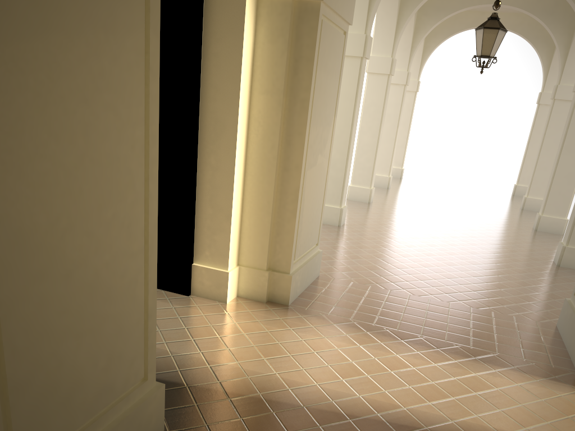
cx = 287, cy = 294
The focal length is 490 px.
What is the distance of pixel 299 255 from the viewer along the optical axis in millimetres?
6688

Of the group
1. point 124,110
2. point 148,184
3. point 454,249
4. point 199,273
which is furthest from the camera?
point 454,249

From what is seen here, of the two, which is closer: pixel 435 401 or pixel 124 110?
pixel 124 110

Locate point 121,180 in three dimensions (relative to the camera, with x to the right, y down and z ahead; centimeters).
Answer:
(-95, -64, 281)

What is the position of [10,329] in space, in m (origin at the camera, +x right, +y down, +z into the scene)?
(-1.29, 0.16, 2.29)

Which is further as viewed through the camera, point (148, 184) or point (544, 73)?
point (544, 73)

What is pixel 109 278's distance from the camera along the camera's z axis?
9.52 feet

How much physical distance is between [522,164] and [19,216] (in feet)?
70.1

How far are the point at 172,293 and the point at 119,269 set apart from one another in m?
3.58

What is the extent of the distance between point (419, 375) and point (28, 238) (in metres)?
4.03

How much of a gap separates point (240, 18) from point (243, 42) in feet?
0.77

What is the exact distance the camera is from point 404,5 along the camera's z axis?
42.6 feet

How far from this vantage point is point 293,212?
619 cm

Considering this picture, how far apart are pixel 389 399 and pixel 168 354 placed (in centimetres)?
223

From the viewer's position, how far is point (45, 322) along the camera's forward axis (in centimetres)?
248

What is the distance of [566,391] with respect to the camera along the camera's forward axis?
516 cm

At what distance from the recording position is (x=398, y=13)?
1308 centimetres

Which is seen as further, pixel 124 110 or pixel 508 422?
pixel 508 422

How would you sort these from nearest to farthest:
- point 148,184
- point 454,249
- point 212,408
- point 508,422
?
1. point 148,184
2. point 212,408
3. point 508,422
4. point 454,249

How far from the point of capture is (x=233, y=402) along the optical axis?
4.33 metres

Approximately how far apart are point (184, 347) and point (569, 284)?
24.0ft

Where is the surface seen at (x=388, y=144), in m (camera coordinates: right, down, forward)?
(3.66, -5.40, 17.78)

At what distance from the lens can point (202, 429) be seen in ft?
12.9
